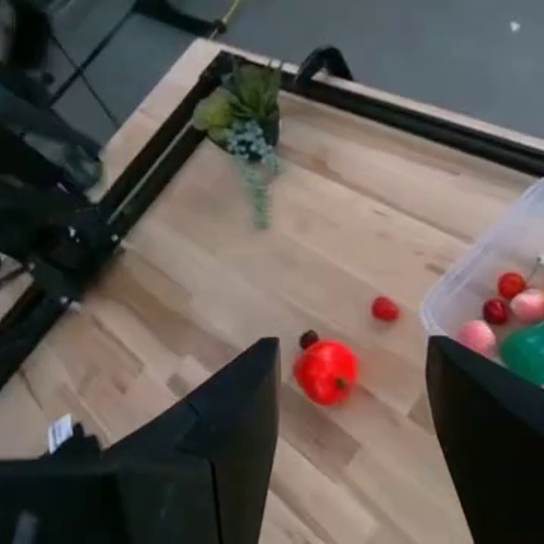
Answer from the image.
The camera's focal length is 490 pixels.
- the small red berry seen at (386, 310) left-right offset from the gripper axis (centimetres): 5.9 to the right
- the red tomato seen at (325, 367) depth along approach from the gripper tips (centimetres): 29.1
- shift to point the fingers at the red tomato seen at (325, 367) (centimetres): 0.1 to the left / 18.2 down
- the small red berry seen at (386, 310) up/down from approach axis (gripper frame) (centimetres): 14.9 down
